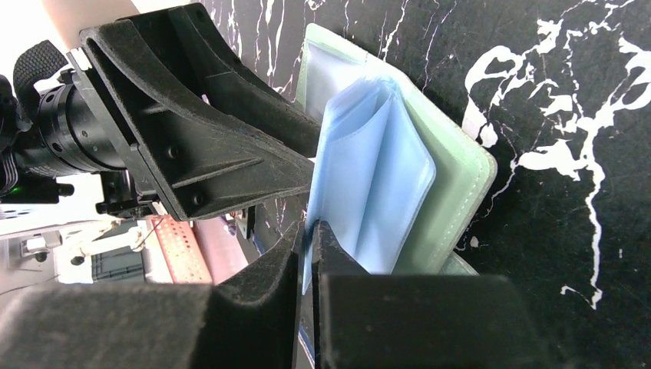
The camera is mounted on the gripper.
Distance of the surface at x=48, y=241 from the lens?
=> I'd say 83.0cm.
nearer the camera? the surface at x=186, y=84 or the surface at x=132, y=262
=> The surface at x=186, y=84 is closer to the camera.
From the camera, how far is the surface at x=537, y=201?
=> 11.2cm, roughly.
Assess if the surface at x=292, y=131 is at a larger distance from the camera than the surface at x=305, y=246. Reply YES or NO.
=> YES.
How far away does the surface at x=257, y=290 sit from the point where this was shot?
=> Depth: 7.0cm.
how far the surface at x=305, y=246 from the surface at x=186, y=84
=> Best guess: 11.9cm.
